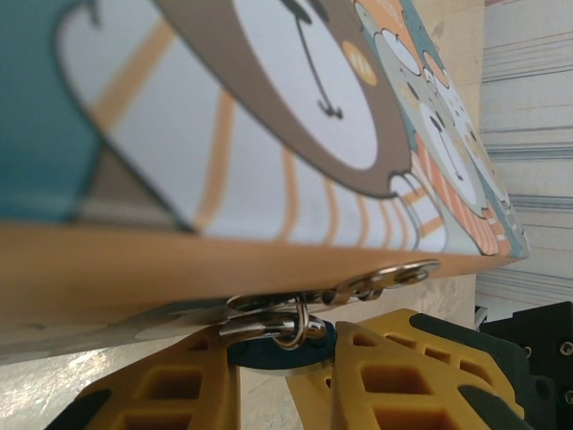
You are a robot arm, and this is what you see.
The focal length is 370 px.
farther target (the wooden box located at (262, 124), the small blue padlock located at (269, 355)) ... The small blue padlock
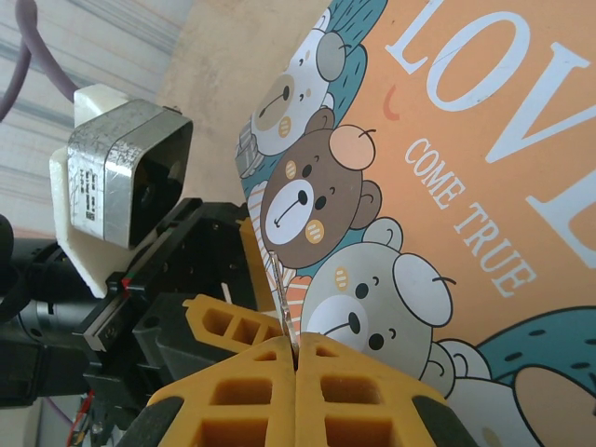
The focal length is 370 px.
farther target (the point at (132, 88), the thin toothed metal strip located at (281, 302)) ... The point at (132, 88)
